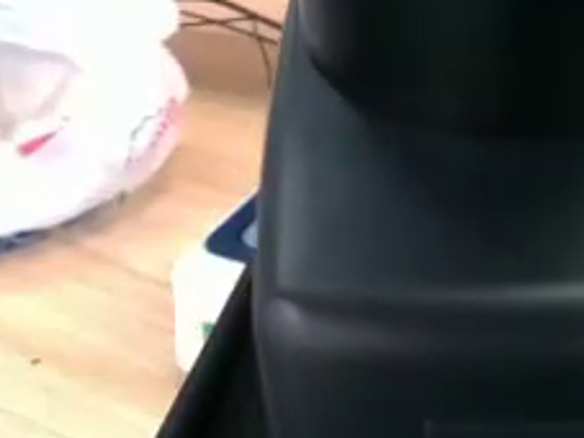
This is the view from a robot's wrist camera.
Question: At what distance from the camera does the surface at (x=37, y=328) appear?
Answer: about 42.3 centimeters

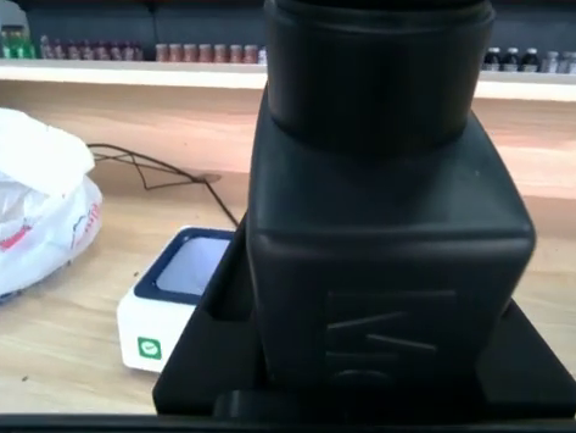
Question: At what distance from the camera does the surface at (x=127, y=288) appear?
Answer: about 39.9 centimeters

